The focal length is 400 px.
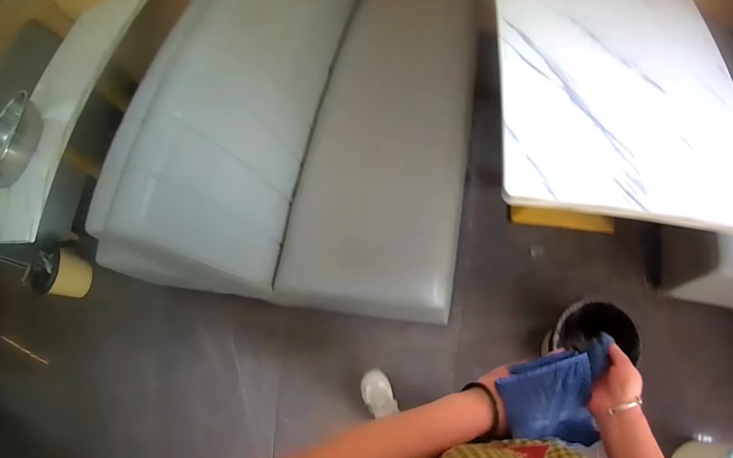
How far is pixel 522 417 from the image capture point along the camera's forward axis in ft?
1.201

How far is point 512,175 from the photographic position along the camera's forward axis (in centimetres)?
63.5

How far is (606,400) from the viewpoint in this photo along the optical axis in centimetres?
36.8

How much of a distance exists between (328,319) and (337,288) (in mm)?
301

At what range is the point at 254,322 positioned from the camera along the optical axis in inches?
52.50

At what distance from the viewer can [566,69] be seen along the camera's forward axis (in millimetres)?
691

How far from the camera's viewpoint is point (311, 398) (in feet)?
4.059

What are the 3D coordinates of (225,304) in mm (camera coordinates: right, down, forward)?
(-521, 256, 1386)

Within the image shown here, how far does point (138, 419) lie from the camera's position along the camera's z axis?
1576mm

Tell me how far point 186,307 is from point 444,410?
1.361m

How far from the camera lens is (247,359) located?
1338 mm

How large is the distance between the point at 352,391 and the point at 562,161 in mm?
947

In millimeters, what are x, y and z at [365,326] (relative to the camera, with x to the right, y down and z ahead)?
(-6, 300, 1212)

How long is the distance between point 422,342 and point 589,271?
2.015ft

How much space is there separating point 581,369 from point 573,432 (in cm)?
15.7

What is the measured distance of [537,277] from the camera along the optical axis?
4.065 feet

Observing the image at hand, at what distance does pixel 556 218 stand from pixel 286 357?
3.293 feet

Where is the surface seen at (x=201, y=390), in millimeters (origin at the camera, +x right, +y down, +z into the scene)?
(-682, 612, 1413)
